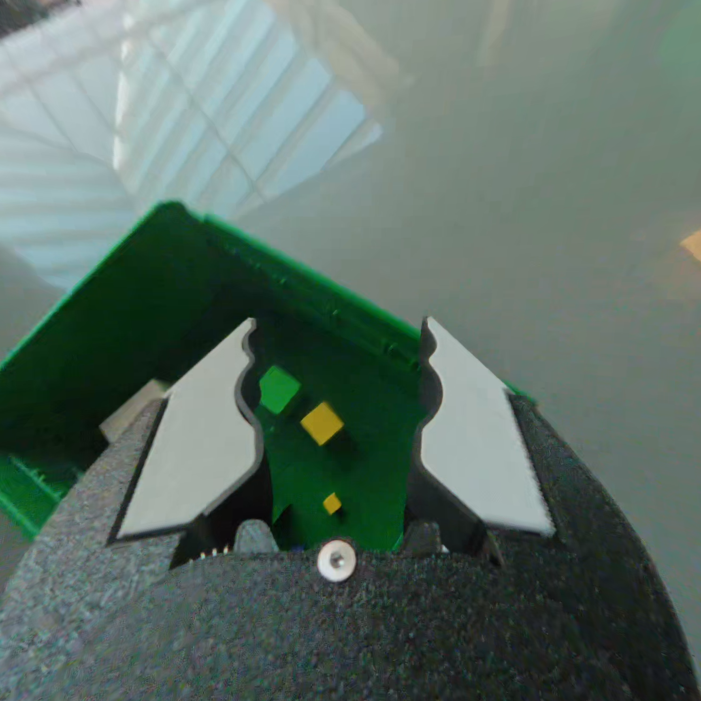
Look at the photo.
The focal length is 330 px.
Operator: 70 cm: is point (611, 195) farther than that from the camera? Answer yes or no.
Robot: no
Operator: 20 cm: is the smaller yellow cube located at (332, 503) farther than that from the camera? Answer yes or no.
Robot: yes
Operator: 10 cm: is the green cube located at (279, 388) farther than that from the camera? Answer yes or no.
Robot: yes
Operator: 10 cm: is the green bin located at (134, 302) farther than that from the camera? Answer yes or no.
Robot: yes
Operator: 20 cm: is point (617, 154) farther than that from the camera? Answer yes or no.
Robot: yes
